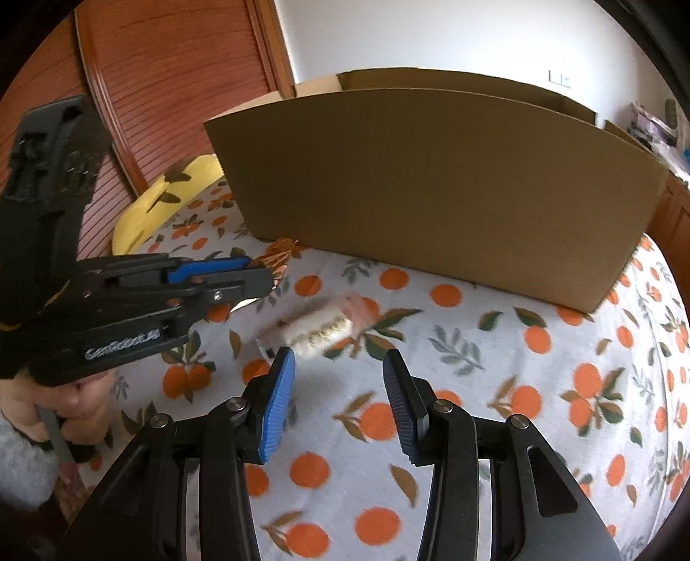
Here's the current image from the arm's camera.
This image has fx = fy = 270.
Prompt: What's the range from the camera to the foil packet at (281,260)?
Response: around 16.7 cm

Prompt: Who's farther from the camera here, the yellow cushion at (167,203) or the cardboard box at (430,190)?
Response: the yellow cushion

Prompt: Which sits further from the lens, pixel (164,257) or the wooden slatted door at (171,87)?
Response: the wooden slatted door at (171,87)

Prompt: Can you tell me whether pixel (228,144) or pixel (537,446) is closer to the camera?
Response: pixel (537,446)

